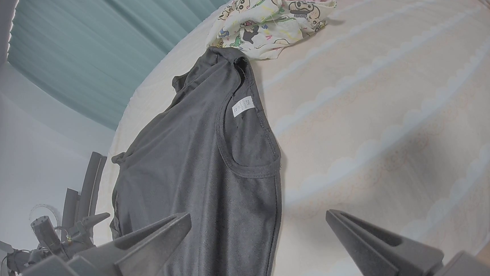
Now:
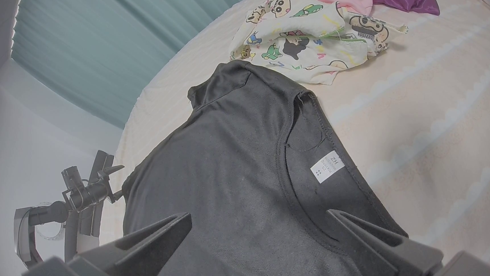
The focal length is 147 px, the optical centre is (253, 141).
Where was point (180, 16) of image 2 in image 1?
[170, 19]
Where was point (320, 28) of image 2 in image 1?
[260, 15]
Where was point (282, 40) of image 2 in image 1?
[242, 30]
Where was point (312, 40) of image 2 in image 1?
[260, 26]
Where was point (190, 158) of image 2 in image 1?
[171, 130]
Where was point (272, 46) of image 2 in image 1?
[237, 36]
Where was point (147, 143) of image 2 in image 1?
[138, 131]
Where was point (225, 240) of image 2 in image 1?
[190, 184]
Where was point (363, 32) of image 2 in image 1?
[299, 13]
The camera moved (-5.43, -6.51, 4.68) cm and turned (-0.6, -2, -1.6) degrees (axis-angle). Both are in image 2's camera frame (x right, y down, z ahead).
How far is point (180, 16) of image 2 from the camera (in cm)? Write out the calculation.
In image 1: (170, 19)
Lens distortion: too large to triangulate
Estimated depth: about 100.4 cm
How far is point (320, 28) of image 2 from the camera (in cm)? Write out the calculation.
In image 1: (260, 15)
Lens distortion: too large to triangulate
Estimated depth: about 13.5 cm
